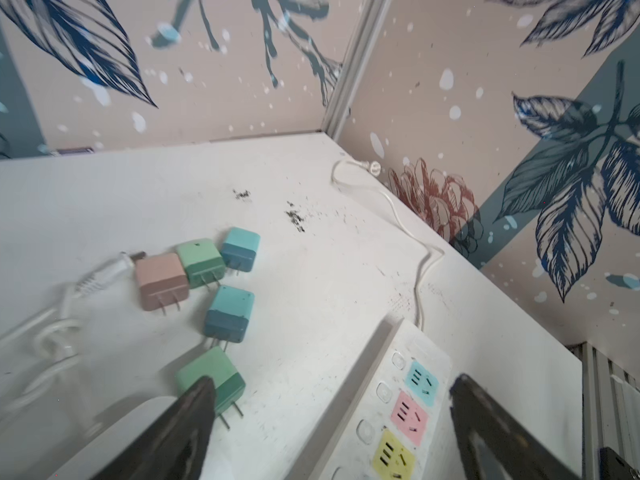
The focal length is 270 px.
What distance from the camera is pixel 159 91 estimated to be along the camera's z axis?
0.433 m

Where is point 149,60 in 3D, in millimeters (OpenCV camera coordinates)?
(-247, -244, 399)

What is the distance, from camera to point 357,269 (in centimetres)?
42.2

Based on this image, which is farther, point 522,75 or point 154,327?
point 522,75

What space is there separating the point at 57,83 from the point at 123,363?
34.2 cm

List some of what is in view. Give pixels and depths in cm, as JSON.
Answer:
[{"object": "green plug", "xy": [221, 371], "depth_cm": 24.3}]

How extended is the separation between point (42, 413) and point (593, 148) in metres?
0.714

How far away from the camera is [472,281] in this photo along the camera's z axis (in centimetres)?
50.5

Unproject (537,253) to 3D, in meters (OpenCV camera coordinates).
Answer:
(0.429, 0.024, 0.510)

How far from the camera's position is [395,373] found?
29.4 centimetres

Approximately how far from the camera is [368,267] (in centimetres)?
43.3

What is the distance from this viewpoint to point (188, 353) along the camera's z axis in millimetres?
269

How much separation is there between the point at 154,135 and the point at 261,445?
46.2cm

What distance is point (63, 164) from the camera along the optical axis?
363 mm

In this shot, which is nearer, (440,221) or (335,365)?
(335,365)

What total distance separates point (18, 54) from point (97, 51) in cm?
7.4

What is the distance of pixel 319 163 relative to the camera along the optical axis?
59.6cm

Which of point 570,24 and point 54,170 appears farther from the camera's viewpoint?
point 570,24
